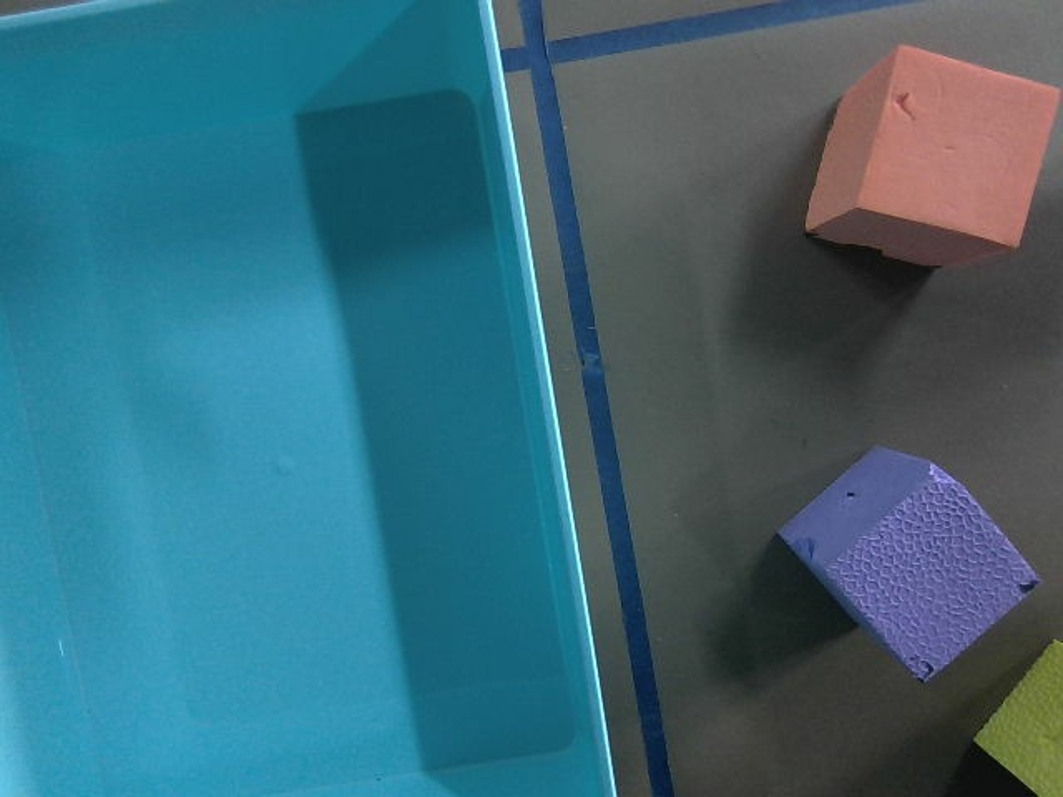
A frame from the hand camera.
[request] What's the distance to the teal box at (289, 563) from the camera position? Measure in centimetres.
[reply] Approximately 34.8 cm
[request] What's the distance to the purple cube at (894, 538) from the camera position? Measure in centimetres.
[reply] Approximately 29.3 cm
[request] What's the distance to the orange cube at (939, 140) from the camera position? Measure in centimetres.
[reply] Approximately 28.2 cm
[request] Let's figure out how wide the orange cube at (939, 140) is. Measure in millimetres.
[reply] Approximately 80 mm
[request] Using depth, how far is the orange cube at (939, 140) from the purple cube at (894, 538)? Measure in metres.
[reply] Approximately 0.149 m
